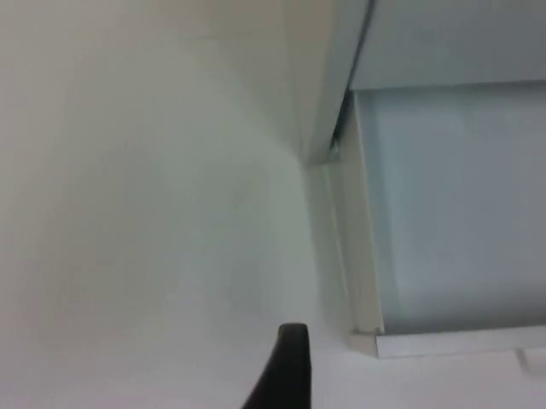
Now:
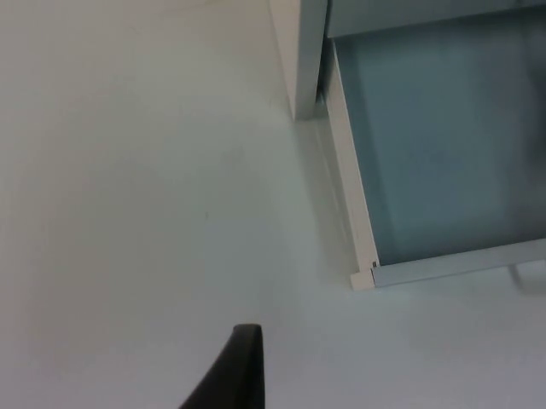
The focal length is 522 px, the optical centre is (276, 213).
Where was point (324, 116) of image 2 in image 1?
[336, 163]
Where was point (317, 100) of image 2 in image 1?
[331, 147]
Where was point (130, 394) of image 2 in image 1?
out of view
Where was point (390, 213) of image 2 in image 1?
[396, 273]
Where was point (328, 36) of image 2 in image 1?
[351, 88]
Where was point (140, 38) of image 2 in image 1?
[155, 62]
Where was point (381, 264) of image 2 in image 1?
[386, 333]
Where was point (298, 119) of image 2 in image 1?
[309, 161]
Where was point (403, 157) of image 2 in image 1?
[415, 215]
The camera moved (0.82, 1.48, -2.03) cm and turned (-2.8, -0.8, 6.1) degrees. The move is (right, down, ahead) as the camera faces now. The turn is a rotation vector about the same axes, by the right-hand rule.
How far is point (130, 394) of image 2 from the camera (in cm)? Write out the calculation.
Match in image 1: out of view, so can't triangulate
Depth by eye ≈ 35.6 cm
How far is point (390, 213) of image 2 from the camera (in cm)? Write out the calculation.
Match in image 1: (396, 273)
Lens distortion: small
Without the rotation = (396, 273) rotated by (2.8, 0.8, -6.1) degrees = (408, 234)
Parallax in y = 234 − 213 = 21 px
Pixels from centre = 234 − 213 = 21 px
Depth = (focal length × move down − pixels from centre × move ahead) ÷ parallax = (522 × 1.48 − 21 × (-2.03)) ÷ 21 = (772.56 − (-42.63)) ÷ 21 = 815.19 ÷ 21 = 38.8 cm
